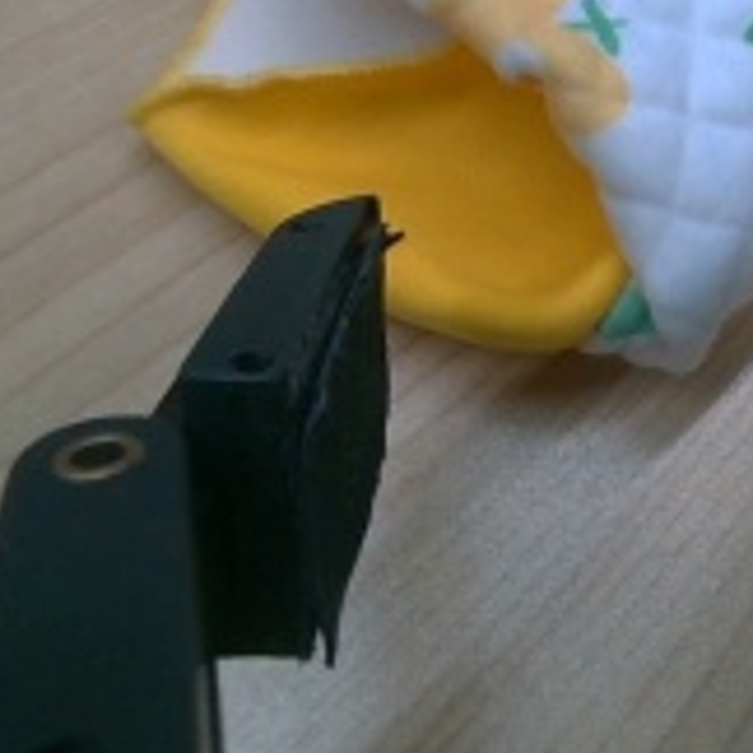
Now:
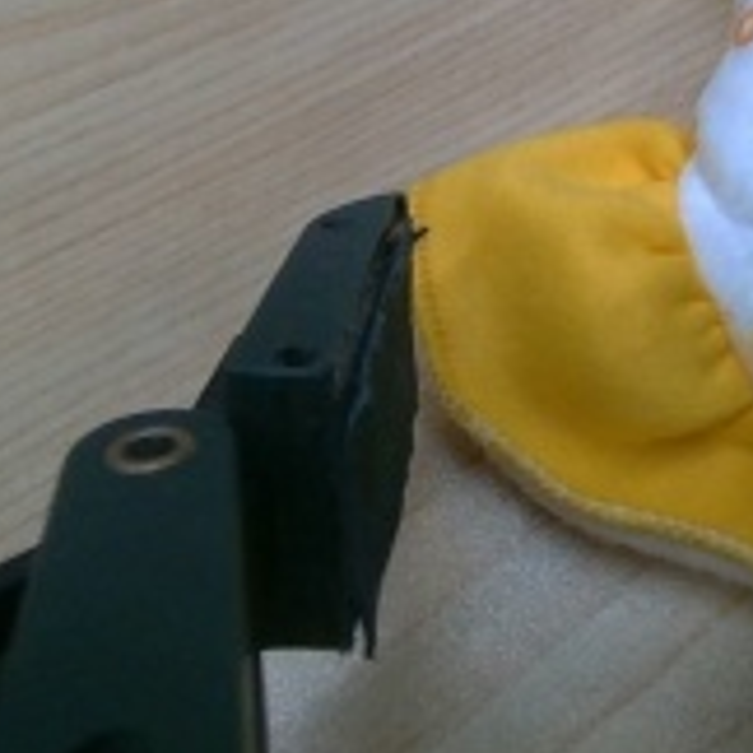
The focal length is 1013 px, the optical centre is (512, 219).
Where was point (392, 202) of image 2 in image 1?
on the gripper
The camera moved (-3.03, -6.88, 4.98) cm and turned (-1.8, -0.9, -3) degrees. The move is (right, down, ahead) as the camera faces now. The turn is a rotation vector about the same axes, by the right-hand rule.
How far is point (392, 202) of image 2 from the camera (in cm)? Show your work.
In image 1: it moves with the camera, so can't triangulate
Depth by eye ≈ 10.4 cm
